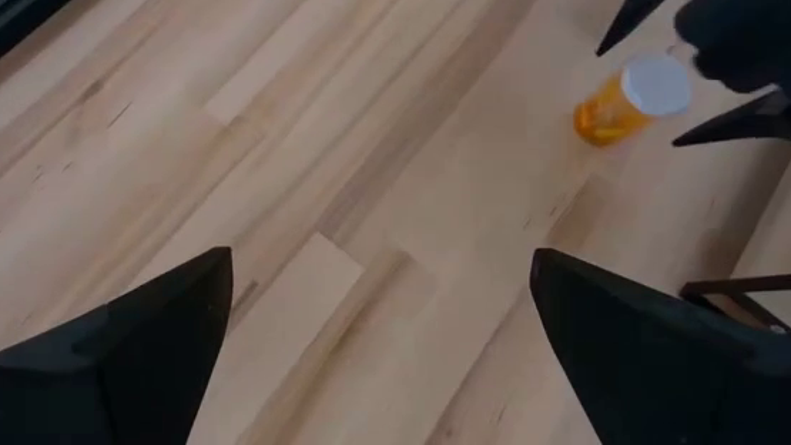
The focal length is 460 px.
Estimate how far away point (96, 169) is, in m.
0.311
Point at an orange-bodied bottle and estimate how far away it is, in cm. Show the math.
Position in the image: (644, 94)
Edge pixels: (618, 72), (643, 125)
Size in the image = sqrt((643 - 618)^2 + (125 - 72)^2) = 59 px
Actual size: about 3.9 cm
Distance from the camera = focal length * actual size / size in the image = 460 * 3.9 / 59 = 30.4 cm
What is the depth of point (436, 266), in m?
0.316
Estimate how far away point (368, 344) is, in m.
0.298
